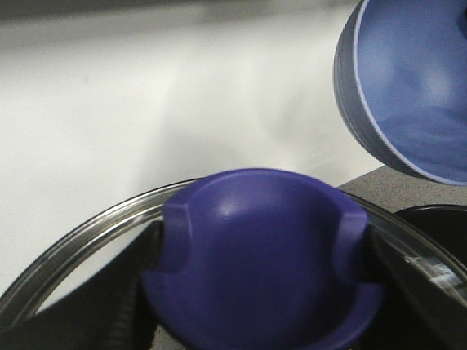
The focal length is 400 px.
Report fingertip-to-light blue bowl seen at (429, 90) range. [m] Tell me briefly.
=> The light blue bowl seen at (429, 90) is 0.226 meters away.
